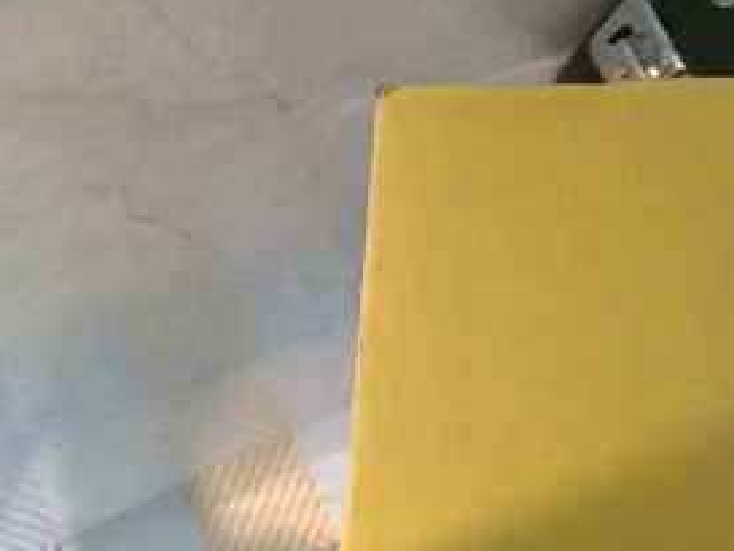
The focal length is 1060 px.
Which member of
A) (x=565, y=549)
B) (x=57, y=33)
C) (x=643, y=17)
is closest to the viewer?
(x=565, y=549)

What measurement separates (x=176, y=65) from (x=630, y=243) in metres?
0.172

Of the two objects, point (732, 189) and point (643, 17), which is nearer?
point (732, 189)

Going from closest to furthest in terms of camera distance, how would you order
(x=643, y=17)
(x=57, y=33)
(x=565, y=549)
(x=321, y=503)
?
1. (x=565, y=549)
2. (x=57, y=33)
3. (x=643, y=17)
4. (x=321, y=503)

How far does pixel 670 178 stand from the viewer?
0.236ft

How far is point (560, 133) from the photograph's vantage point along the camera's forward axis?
0.243ft

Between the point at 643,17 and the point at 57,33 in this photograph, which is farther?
the point at 643,17

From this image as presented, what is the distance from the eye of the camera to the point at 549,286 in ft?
0.233

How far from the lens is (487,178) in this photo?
0.243ft

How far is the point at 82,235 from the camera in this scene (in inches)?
11.35

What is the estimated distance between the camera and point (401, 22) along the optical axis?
0.249m

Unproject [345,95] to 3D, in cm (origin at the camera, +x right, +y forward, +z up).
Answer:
(-0.5, 27.4, 4.6)

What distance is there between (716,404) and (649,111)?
0.022 metres

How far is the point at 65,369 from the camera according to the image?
1.272ft

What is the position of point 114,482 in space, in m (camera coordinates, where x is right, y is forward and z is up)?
(-0.139, 0.620, -0.116)

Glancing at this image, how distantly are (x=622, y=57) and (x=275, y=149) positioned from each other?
0.094 meters

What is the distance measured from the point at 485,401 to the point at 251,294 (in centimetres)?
33.2

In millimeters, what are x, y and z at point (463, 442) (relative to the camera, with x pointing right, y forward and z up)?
(6, 69, -11)

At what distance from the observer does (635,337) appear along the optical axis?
0.227 ft

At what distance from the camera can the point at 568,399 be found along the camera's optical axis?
0.069 m

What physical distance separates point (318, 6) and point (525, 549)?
0.589 ft
